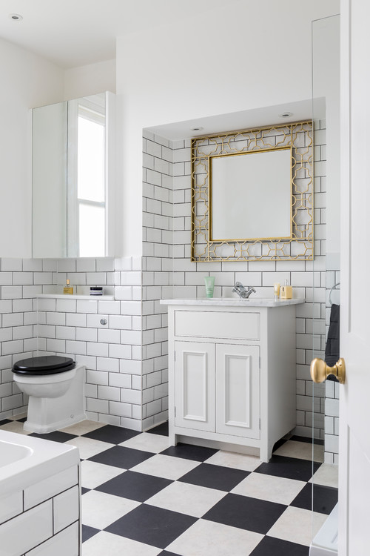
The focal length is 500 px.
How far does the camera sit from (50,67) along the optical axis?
429 cm

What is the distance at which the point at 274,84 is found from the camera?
3.20 meters

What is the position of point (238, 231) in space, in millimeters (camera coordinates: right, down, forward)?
(403, -347, 3773)

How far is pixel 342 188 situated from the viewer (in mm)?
1056

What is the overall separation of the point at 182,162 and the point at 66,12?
1329mm

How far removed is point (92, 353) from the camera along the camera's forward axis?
3.92 meters

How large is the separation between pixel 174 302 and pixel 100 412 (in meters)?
1.19

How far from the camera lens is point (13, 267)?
399 centimetres

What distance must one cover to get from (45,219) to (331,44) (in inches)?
116

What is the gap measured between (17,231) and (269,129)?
210 cm

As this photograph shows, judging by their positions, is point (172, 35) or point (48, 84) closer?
point (172, 35)

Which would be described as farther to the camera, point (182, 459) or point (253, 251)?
point (253, 251)

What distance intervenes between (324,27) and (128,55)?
8.22 ft

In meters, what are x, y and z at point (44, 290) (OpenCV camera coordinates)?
(-1.20, 0.10, 4.29)

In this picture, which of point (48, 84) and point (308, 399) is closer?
point (308, 399)

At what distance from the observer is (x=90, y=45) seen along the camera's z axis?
3.95 m

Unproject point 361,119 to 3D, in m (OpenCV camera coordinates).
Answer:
(0.31, -0.28, 0.89)

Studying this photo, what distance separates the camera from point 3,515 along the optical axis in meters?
1.20

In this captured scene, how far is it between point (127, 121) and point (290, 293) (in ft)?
5.75

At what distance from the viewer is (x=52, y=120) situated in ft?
13.0

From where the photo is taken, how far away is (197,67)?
3.46 m
